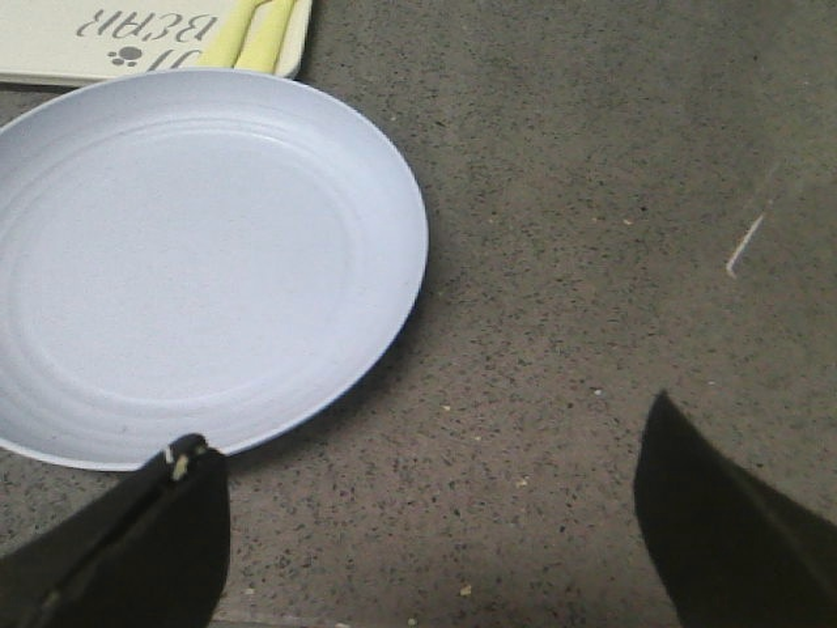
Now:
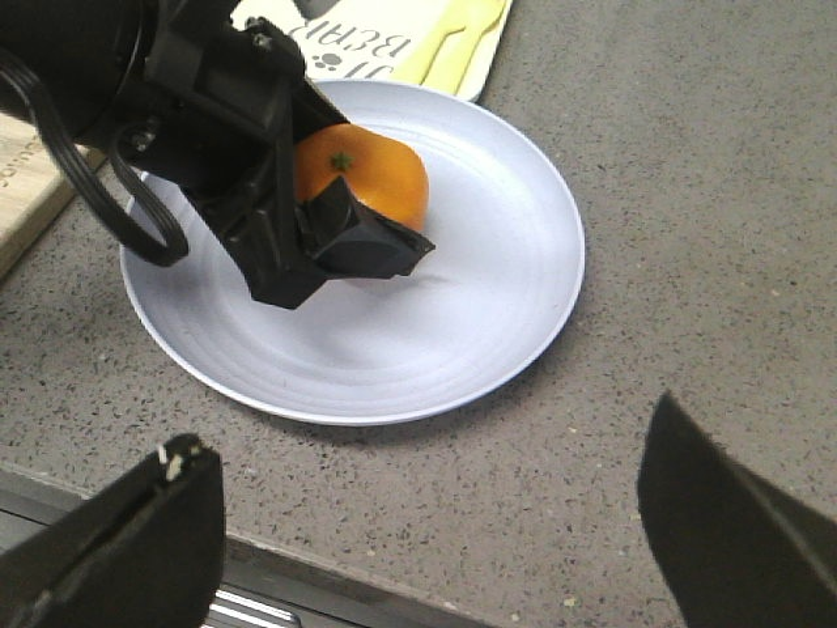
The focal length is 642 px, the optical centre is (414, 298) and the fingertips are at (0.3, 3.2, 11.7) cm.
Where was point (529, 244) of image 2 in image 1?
[372, 220]
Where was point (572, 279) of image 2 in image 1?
[418, 250]
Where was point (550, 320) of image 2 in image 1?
[403, 299]
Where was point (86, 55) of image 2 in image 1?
out of view
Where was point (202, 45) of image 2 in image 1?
out of view
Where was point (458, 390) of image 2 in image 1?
[319, 393]
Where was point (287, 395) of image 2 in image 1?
[126, 443]
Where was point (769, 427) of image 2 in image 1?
[639, 360]
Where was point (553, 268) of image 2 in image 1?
[400, 242]
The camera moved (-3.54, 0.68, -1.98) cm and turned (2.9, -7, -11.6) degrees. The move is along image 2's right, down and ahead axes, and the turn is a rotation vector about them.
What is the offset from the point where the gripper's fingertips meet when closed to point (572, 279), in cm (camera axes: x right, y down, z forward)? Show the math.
In image 1: (418, 250)
Lens distortion: small
Without the rotation = (418, 250) rotated by (-2.9, 7, 11.6) degrees = (503, 292)
Parallax in x = 503 - 572 = -69 px
Pixels from centre = 503 - 414 = 89 px
Depth = (focal length · move right - pixels from centre · move ahead) / parallax = (642 · (-3.54) - 89 · (-1.98)) / (-69) = (-2272.68 - (-176.22)) / (-69) = -2096.46 / (-69) = 30.4 cm
Right of the camera = (x - centre x) · depth / focal length = (572 - 414) · 30.4 / 642 = 7.5 cm
Down from the camera = (y - centre y) · depth / focal length = (279 - 298) · 30.4 / 642 = -0.9 cm
From the fingertips = (right, down, depth) - fingertips = (7.5, -0.9, 30.4) - (0.3, 3.2, 11.7) = (7.2, -4.1, 18.7) cm
Is that point where the fingertips would close? no
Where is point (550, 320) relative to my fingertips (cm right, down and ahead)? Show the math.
In image 1: (403, 299)
Lens distortion: small
Without the rotation = (403, 299) rotated by (-2.9, 7, 11.6) degrees = (478, 337)
Parallax in x = 478 - 550 = -72 px
Pixels from centre = 478 - 414 = 64 px
Depth = (focal length · move right - pixels from centre · move ahead) / parallax = (642 · (-3.54) - 64 · (-1.98)) / (-72) = (-2272.68 - (-126.72)) / (-72) = -2145.96 / (-72) = 29.8 cm
Right of the camera = (x - centre x) · depth / focal length = (550 - 414) · 29.8 / 642 = 6.3 cm
Down from the camera = (y - centre y) · depth / focal length = (320 - 298) · 29.8 / 642 = 1.0 cm
From the fingertips = (right, down, depth) - fingertips = (6.3, 1.0, 29.8) - (0.3, 3.2, 11.7) = (6.0, -2.2, 18.1) cm
Is that point where the fingertips would close? no
